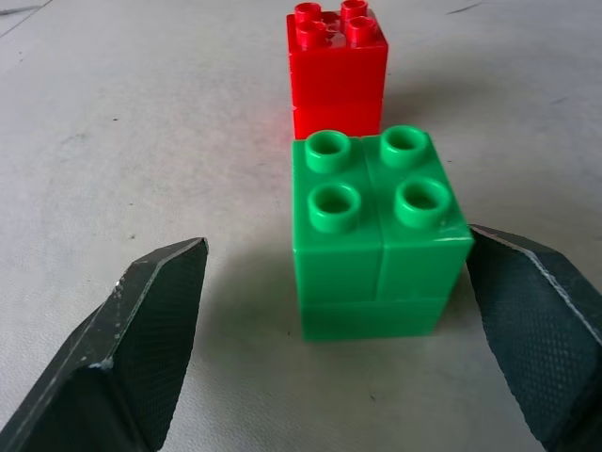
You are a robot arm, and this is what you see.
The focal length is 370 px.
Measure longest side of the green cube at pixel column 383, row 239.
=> About 4.7 centimetres
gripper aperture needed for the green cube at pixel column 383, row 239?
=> About 3.3 centimetres
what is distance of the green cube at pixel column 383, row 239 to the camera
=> About 6.8 centimetres
